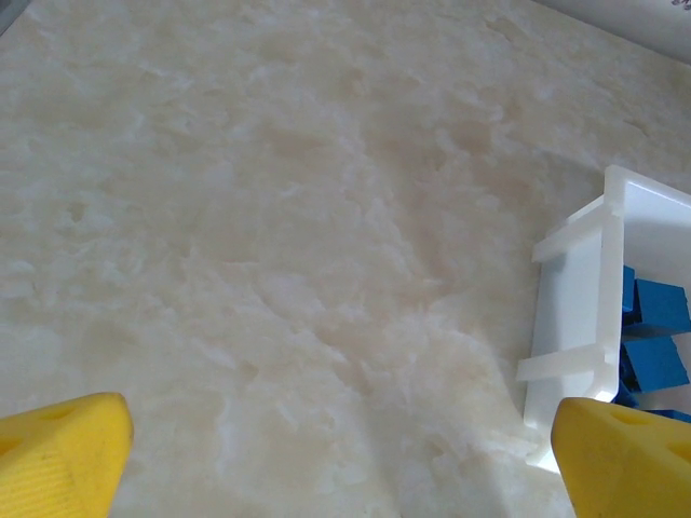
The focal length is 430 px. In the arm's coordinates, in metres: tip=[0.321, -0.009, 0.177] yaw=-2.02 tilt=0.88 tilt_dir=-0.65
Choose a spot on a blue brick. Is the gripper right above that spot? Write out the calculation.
Blue brick: at (651, 358)
Spot straight below the gripper: (272, 431)
Gap right in the picture ≈ 0.234 m
Gap up in the picture ≈ 0.044 m
Picture right, in the arm's axes = (cos(yaw), sin(yaw)) = (cos(-2.02), sin(-2.02)) = (-0.434, -0.901)
Picture up, in the arm's axes = (-sin(yaw), cos(yaw)) = (0.901, -0.434)
Move = gap right · picture right + gap up · picture up = 0.234 · (-0.434, -0.901) + 0.044 · (0.901, -0.434) = (-0.062, -0.230) m
Target = tip + move = (0.321, -0.009) + (-0.062, -0.230) = (0.259, -0.239) m
Length of the move = √((-0.062)² + (-0.230)²) = 0.238 m
Lined up (within 0.02 m)? 0.238 ≥ 0.02, so no
